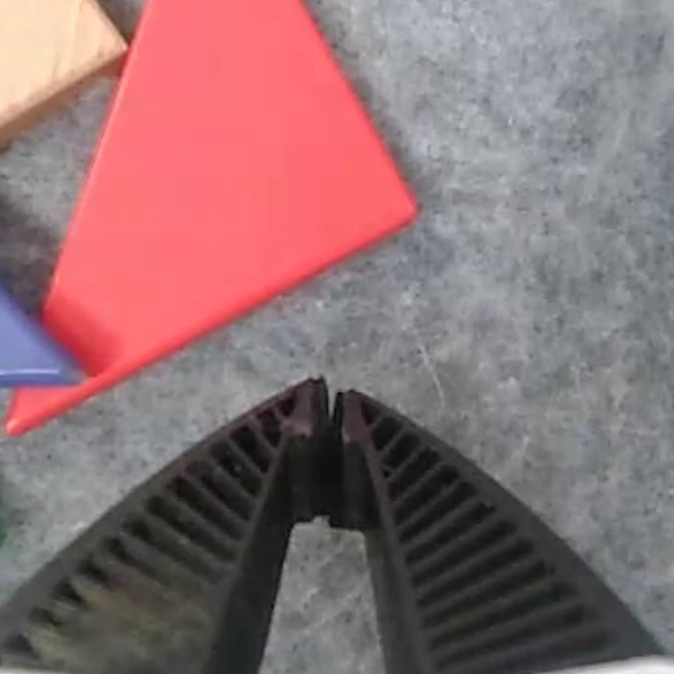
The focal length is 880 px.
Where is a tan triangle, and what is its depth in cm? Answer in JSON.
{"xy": [33, 35], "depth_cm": 13.1}
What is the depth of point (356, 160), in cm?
13.6
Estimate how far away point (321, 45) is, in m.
0.138
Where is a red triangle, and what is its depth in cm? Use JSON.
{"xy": [245, 171], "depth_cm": 13.6}
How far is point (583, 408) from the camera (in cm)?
14.0
